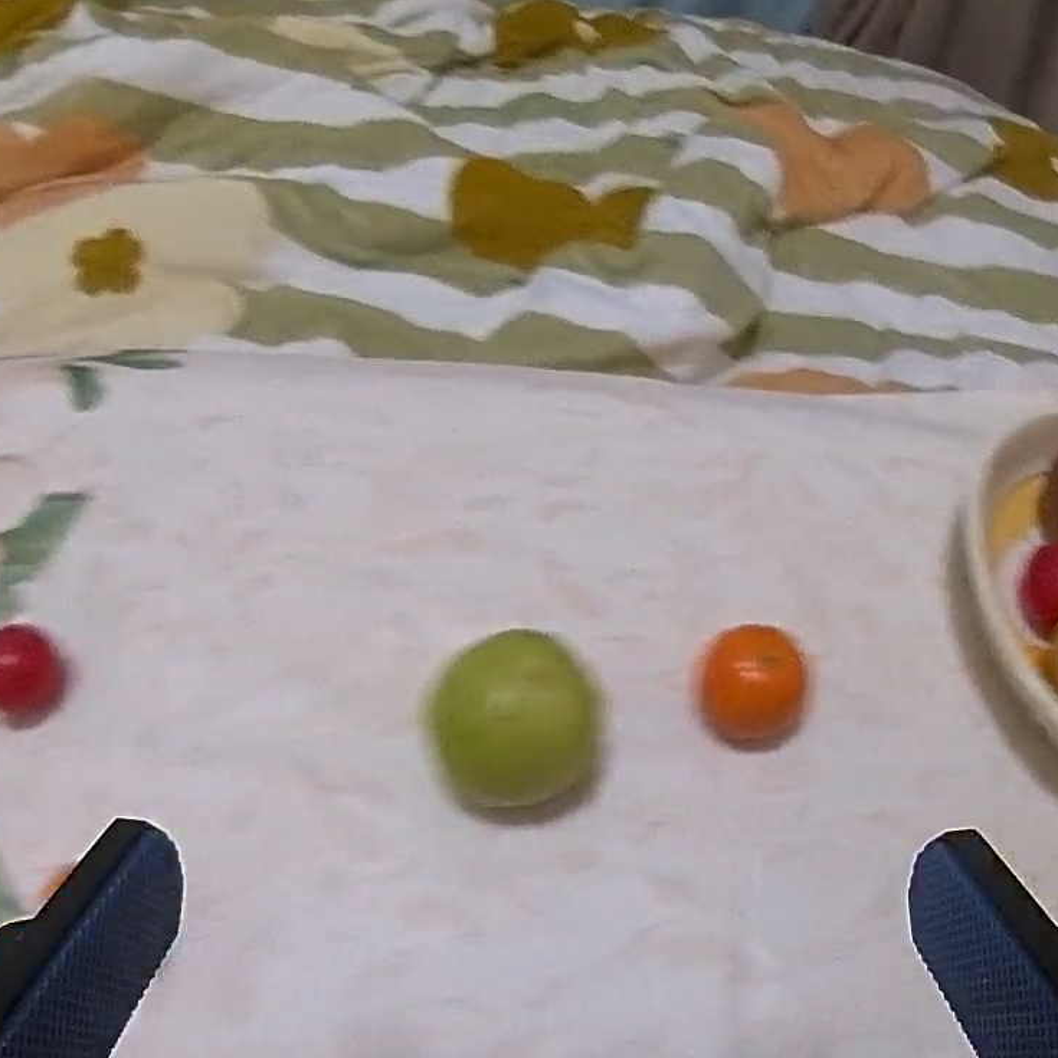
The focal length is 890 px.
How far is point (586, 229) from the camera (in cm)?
69.2
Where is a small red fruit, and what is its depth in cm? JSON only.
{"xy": [22, 671], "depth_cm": 26.0}
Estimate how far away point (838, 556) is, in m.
0.334
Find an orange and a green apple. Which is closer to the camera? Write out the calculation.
Orange: pixel (750, 683), depth ≈ 27.0 cm
Green apple: pixel (513, 719), depth ≈ 24.4 cm
Compare the depths: 24.4 < 27.0
Closer: green apple
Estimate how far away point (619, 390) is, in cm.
37.9
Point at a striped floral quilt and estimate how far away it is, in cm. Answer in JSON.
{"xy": [341, 176], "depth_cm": 72.7}
